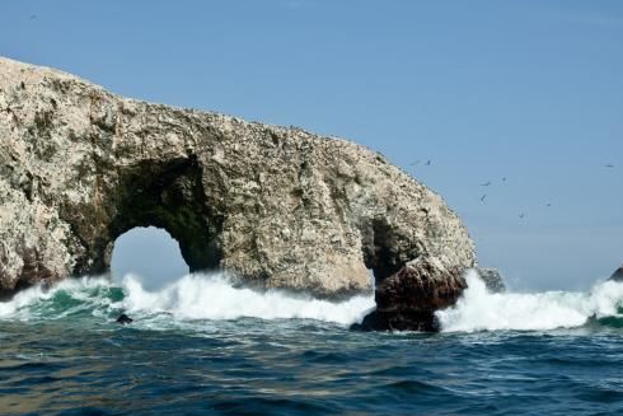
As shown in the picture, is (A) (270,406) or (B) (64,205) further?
(B) (64,205)

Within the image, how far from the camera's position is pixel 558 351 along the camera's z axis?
1807cm

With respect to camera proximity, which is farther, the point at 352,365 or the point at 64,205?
the point at 64,205

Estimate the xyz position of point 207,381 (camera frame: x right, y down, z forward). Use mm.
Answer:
(-1815, 3029, 13396)

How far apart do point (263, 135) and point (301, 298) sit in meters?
10.1

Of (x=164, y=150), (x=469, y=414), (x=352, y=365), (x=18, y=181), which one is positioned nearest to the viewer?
(x=469, y=414)

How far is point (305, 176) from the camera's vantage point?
45130 mm

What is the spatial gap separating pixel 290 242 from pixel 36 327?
21.5 metres

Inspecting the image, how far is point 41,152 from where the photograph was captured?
119 ft

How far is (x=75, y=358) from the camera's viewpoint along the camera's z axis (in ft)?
53.4

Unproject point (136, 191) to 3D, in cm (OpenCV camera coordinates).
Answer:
(-952, -90, 4169)

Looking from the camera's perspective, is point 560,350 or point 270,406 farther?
point 560,350

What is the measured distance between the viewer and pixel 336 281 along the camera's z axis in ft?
139

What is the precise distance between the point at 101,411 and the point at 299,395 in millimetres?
3246

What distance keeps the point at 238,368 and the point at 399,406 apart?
15.1 ft

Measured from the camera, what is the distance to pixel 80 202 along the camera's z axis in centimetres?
3795

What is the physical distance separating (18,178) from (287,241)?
602 inches

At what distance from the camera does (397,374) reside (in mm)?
14440

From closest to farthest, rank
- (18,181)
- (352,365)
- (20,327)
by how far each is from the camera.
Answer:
1. (352,365)
2. (20,327)
3. (18,181)

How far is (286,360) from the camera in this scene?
55.7 ft

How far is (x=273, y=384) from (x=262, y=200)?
30.6 m

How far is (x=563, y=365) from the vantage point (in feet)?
52.0

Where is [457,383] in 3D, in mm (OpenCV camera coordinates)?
(2571, 3101, 13610)
